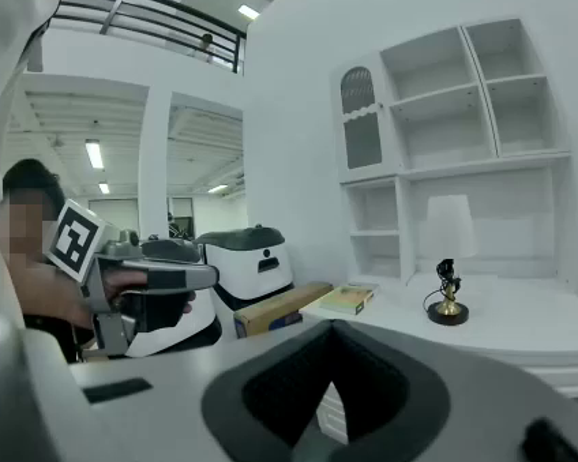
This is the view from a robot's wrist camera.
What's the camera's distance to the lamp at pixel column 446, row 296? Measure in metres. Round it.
Roughly 0.5 m
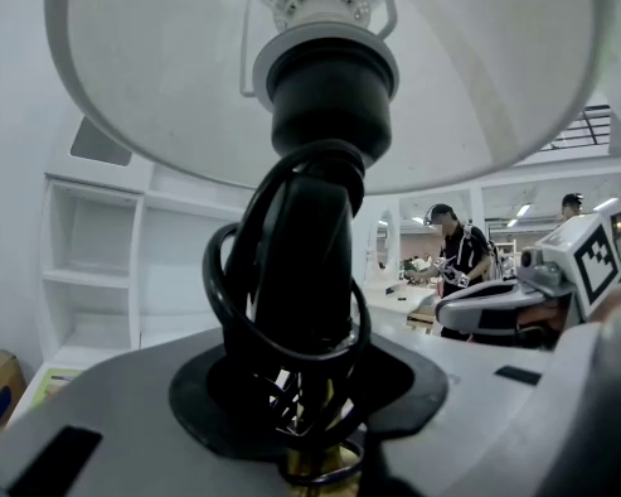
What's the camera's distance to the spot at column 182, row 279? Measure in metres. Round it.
Roughly 0.7 m
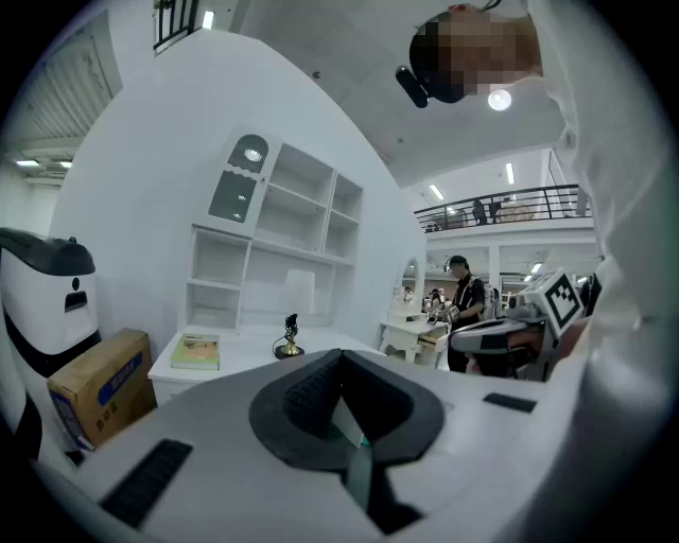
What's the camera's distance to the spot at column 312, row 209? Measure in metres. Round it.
Roughly 1.0 m
